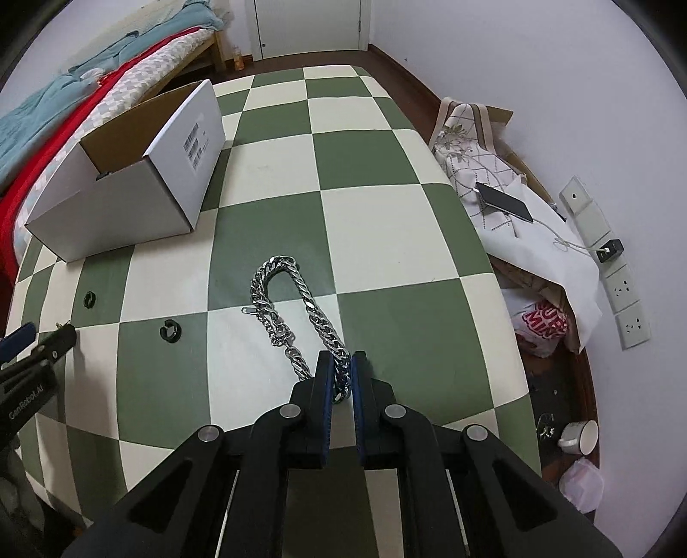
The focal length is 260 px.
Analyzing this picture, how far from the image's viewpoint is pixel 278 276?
151mm

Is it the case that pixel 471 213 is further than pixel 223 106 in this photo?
Yes

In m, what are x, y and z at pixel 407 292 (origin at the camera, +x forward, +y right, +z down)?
(0.147, 0.037, 0.001)

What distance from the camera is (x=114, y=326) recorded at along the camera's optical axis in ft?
0.440

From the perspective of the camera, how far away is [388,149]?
7.93 inches

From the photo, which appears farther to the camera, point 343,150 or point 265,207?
point 343,150

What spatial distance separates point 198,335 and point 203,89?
0.187 m

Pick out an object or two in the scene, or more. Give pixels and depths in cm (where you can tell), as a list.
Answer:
- phone [504,202]: 50.1 cm
- green-and-cream checked table [370,240]: 16.1 cm
- cup [580,436]
- heavy silver chain [259,289]

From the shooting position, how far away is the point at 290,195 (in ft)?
0.579

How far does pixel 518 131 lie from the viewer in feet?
1.889

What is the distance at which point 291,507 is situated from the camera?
3.89 inches

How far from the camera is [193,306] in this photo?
142 millimetres

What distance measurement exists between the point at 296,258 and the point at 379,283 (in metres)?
0.051

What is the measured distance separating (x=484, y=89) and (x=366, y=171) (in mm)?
937

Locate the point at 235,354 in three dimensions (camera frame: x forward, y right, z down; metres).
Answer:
(0.131, -0.057, 0.033)

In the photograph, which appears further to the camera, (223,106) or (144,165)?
(223,106)

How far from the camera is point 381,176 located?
0.186 m

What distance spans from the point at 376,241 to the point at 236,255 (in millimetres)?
88
